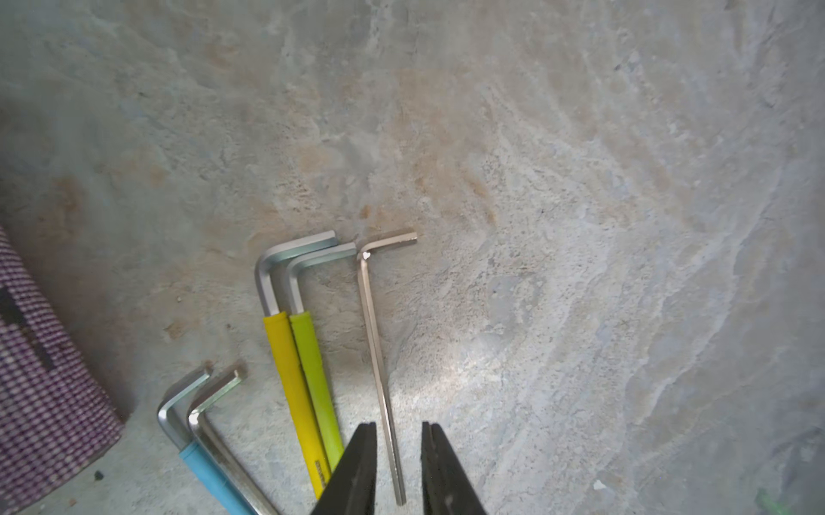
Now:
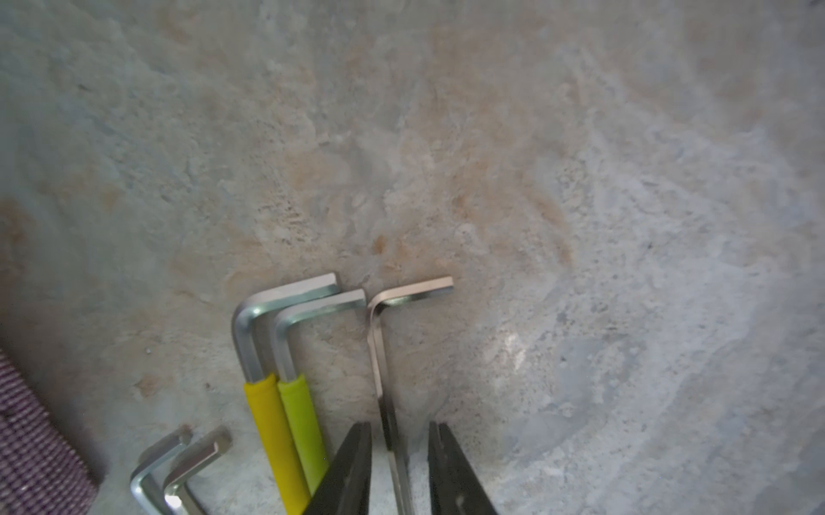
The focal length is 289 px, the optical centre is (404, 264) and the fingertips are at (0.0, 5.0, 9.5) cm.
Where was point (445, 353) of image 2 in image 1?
[413, 290]
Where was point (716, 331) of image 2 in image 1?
[588, 268]
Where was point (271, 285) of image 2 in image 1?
[285, 240]
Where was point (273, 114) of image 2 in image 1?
[289, 119]
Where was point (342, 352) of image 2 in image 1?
[337, 293]
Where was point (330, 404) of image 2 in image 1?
[328, 335]
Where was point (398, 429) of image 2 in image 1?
[381, 352]
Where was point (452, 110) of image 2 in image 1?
[412, 121]
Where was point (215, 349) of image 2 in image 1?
[237, 295]
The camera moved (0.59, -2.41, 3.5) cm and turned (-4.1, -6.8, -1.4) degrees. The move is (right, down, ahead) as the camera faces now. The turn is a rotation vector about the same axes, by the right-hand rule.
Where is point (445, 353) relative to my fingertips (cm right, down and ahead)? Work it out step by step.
Match in image 1: (413, 290)
Lens distortion: small
Corrected for the turn = (413, 290) rotated by (4.1, 6.8, 1.4) degrees = (447, 270)
Disparity in y = 270 - 353 = -83 px
Pixels from centre = 270 - 264 = 6 px
Depth = (focal length · move down - pixels from centre · move ahead) / disparity = (289 · (-2.41) - 6 · 3.5) / (-83) = (-696.49 - 21) / (-83) = -717.49 / (-83) = 8.6 cm
Right of the camera ≈ 1.2 cm
Down from the camera ≈ 2.5 cm
From the fingertips = (right, down, depth) - fingertips = (1.2, 2.5, 8.6) - (0.0, 5.0, 9.5) = (1.2, -2.5, -0.9) cm
Between the fingers? no
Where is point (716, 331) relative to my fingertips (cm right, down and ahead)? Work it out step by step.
Match in image 1: (588, 268)
Lens distortion: small
Corrected for the turn = (588, 268) rotated by (4.1, 6.8, 1.4) degrees = (641, 252)
Disparity in y = 252 - 331 = -79 px
Pixels from centre = 252 - 264 = -12 px
Depth = (focal length · move down - pixels from centre · move ahead) / disparity = (289 · (-2.41) - (-12) · 3.5) / (-79) = (-696.49 - (-42)) / (-79) = -654.49 / (-79) = 8.3 cm
Right of the camera = (x - centre x) · depth / focal length = (716 - 404) · 8.3 / 289 = 9.0 cm
Down from the camera = (y - centre y) · depth / focal length = (331 - 264) · 8.3 / 289 = 1.9 cm
From the fingertips = (right, down, depth) - fingertips = (9.0, 1.9, 8.3) - (0.0, 5.0, 9.5) = (9.0, -3.1, -1.2) cm
Between the fingers? no
